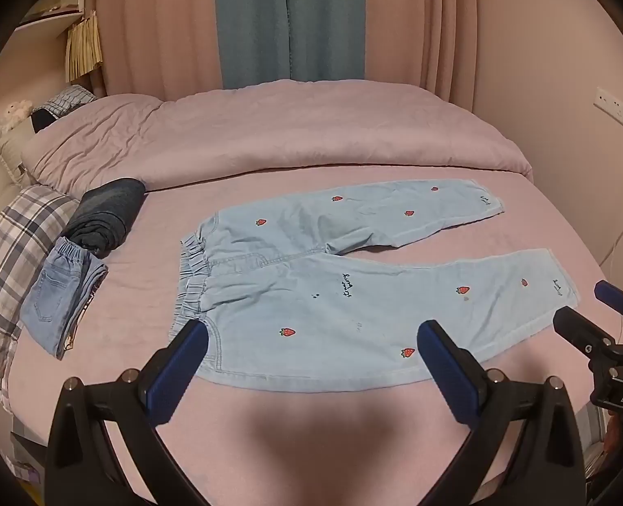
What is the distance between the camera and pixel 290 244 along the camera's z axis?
39.3 cm

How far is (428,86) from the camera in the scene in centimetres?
110.8

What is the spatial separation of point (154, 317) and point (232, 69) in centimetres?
121.7

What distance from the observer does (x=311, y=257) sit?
0.375 m

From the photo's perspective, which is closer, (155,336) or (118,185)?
(155,336)

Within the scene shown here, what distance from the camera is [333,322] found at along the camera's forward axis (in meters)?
0.306

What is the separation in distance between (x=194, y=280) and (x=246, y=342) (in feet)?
0.453

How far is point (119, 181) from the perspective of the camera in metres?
0.494

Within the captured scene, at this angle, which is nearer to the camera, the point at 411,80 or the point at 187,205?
the point at 187,205

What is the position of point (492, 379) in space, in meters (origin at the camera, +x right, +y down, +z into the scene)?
(0.063, 0.044, 0.061)

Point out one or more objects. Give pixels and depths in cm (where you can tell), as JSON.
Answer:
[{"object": "bunched pink duvet", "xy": [274, 139], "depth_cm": 56.0}, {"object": "folded light denim garment", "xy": [58, 298]}, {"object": "dark rolled garment", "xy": [107, 212], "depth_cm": 41.2}, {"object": "plaid pillow", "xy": [21, 237]}]

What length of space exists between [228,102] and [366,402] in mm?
1076

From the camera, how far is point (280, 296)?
0.333 meters

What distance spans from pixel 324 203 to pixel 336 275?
180 millimetres

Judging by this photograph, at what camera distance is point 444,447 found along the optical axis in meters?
0.185

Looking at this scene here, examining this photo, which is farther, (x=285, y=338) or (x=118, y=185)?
(x=118, y=185)

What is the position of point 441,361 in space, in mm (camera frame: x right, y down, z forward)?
(53, 44, 84)

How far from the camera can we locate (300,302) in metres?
0.327
